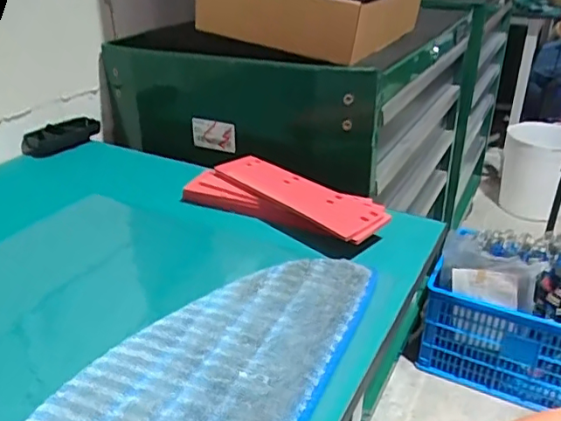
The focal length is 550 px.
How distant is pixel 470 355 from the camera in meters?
1.376

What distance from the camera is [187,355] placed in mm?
420

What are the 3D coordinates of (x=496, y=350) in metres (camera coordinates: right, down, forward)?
(0.524, 0.340, 1.333)

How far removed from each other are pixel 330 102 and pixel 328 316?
1.369ft

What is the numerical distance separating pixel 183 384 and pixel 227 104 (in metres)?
0.616

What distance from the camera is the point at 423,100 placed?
1264 mm

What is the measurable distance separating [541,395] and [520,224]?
127.6 centimetres

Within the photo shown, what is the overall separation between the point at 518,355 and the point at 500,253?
0.805 ft

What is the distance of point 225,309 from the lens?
46.8 cm

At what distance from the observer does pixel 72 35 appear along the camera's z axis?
0.847 m

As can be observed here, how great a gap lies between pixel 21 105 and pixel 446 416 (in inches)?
43.80

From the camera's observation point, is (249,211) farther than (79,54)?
No

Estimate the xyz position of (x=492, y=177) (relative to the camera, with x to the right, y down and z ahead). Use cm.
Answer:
(93.7, -14.5, 243.2)

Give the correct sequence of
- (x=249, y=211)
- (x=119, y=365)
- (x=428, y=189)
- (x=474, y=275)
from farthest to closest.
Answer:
(x=428, y=189)
(x=474, y=275)
(x=249, y=211)
(x=119, y=365)

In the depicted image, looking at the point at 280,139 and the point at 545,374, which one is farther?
the point at 545,374

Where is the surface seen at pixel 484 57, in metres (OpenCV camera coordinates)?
(0.680, -0.511, 1.833)

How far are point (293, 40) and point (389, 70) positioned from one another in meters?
0.236

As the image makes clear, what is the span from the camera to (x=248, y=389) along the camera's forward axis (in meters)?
0.391

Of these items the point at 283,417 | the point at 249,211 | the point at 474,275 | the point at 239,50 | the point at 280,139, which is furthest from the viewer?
the point at 474,275

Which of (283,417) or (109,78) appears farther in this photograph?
(109,78)

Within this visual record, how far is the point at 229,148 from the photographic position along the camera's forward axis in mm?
847

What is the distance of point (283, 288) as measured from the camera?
1.608 feet

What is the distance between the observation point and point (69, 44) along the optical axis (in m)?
0.851
